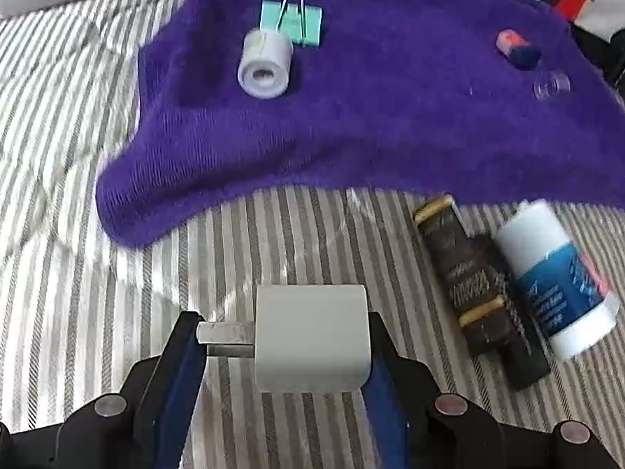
A card covers exactly one half of the image, right or left. Which half must it be if the dark tube is hidden?
a: left
b: right
Answer:
b
If the dark tube were moved halfway toward the white tape roll, would it then be right of the white tape roll in the camera's view?
a: no
b: yes
Answer:
b
If a spotlight sweeping sideways lit the red-blue eraser first and then the white plug charger, which way was it moving, left or right?
a: left
b: right
Answer:
a
With zero at the image's left edge, would a horizontal ruler reading at the red-blue eraser exceed one at the white plug charger?
a: yes
b: no
Answer:
a
Numbering the items starting from the image's left edge, which gets number 1, the white-blue bottle near <558, 281> or the green binder clip?
a: the white-blue bottle
b: the green binder clip
Answer:
b
Relative to the dark tube, does the red-blue eraser belong to the foreground or the background of the shot?
a: the foreground
b: the background
Answer:
b
